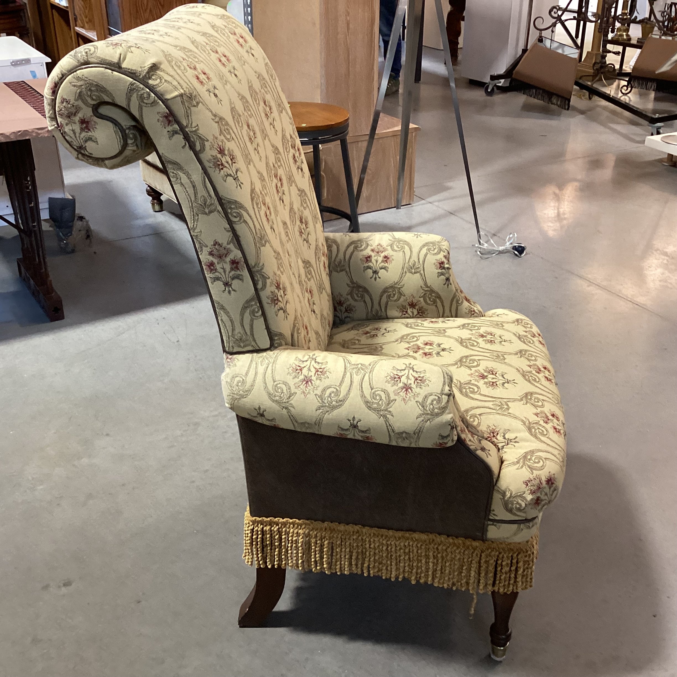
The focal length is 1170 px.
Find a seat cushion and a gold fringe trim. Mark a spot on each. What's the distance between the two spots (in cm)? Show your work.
Seat cushion: at (489, 399), depth ≈ 221.8 cm
Gold fringe trim: at (390, 554), depth ≈ 213.9 cm
Offset in the image plane ≈ 33.9 cm
Depth offset = 221.8 − 213.9 = 7.9 cm
Total distance = √(offset in the image plane² + depth offset²) = √(33.9² + 7.9²) = 34.8 cm
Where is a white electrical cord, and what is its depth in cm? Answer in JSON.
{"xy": [495, 249], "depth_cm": 398.0}
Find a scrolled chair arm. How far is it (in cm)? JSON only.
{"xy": [352, 397], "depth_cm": 197.1}
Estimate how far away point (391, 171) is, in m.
4.413
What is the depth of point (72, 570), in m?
2.407
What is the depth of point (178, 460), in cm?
274.2
